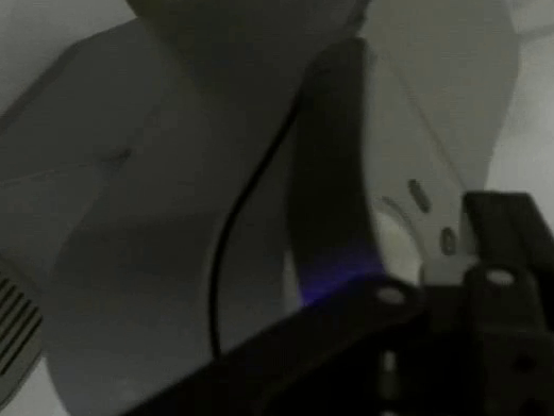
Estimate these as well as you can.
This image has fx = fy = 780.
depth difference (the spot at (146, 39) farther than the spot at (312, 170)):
193 millimeters
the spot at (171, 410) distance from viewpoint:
98 millimeters
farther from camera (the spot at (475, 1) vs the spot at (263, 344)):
The spot at (475, 1)
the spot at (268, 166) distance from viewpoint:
274 millimeters
